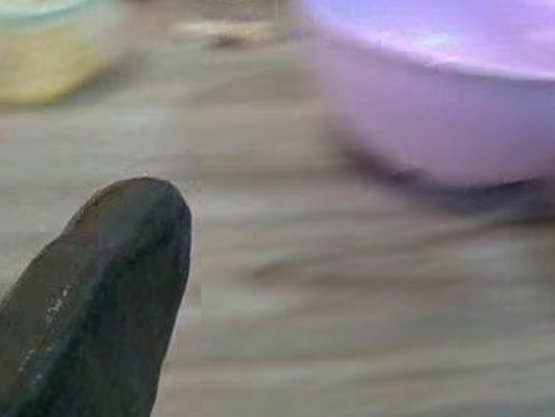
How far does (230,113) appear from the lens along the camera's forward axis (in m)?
0.30

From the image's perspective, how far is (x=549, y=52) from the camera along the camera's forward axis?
28.3 cm

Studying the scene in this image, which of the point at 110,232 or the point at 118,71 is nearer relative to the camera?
the point at 110,232

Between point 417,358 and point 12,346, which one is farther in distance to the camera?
point 417,358

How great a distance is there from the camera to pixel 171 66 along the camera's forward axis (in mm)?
345

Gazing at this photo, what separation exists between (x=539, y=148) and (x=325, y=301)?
89 mm

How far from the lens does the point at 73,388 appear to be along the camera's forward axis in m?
0.07

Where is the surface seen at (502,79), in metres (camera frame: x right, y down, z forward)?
(0.069, -0.039, 0.191)

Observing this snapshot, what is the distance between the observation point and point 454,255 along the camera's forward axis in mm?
210

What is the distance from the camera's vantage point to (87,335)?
6.8cm

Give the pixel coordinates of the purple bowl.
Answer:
(475,68)

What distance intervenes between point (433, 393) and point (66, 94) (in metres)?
0.22

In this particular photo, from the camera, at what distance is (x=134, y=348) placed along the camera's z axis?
81 millimetres

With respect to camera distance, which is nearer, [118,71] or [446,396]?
[446,396]

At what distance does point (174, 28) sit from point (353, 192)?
8.33 inches

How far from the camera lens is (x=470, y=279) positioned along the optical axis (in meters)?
0.20

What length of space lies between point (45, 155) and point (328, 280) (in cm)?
12.6

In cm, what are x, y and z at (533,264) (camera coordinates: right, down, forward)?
(8.4, 1.9, 20.6)
